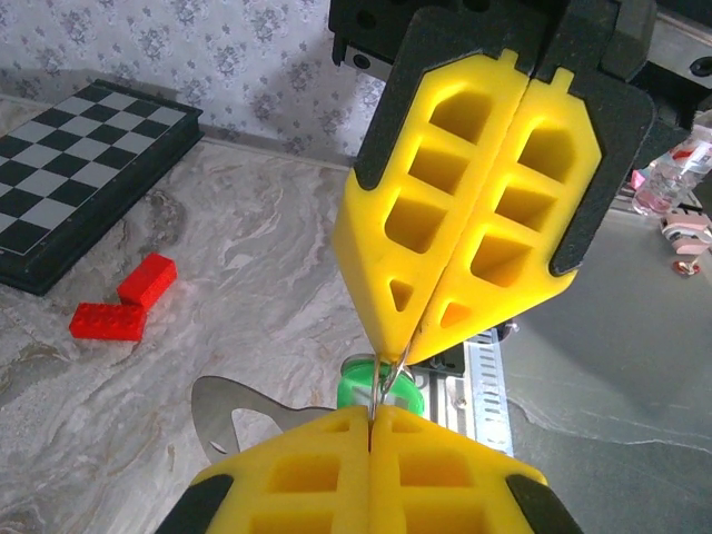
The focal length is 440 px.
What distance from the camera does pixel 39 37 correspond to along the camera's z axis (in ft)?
2.213

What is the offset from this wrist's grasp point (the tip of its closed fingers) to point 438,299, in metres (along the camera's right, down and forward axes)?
(0.014, -0.029, -0.006)

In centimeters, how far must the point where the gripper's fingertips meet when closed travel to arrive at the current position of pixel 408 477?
2.3

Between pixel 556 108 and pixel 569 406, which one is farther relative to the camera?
pixel 569 406

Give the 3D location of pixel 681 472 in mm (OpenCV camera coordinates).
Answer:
(344, 220, 464)

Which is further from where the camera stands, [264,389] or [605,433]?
[605,433]

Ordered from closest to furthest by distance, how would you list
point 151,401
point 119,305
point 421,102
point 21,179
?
point 421,102 → point 151,401 → point 119,305 → point 21,179

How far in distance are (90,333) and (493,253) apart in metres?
0.460

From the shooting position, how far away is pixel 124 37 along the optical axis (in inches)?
26.12

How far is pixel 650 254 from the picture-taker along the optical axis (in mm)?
708

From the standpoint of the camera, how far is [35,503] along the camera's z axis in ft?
1.127

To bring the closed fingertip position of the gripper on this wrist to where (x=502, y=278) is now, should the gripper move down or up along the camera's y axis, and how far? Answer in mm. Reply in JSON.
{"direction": "up", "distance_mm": 33}

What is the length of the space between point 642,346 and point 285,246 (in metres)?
0.491

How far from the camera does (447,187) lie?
9.1cm

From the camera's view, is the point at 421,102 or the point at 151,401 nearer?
the point at 421,102

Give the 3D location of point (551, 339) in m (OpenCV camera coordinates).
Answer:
(0.241, 0.092, 0.552)

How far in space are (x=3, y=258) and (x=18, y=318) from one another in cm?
6.2

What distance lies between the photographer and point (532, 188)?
0.086 meters

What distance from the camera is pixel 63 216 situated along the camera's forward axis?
48.3 cm

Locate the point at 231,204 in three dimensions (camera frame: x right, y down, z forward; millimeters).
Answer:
(-180, -88, 605)

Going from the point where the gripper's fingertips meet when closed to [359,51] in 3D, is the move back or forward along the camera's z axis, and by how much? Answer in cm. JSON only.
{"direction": "forward", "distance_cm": 4.1}

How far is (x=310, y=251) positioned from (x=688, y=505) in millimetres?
497

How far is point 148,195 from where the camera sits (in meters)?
0.586

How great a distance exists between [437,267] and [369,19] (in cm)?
7.6

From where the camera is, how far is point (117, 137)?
591 mm

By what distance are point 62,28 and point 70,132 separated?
213mm

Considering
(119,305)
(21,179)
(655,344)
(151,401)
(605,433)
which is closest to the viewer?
(151,401)
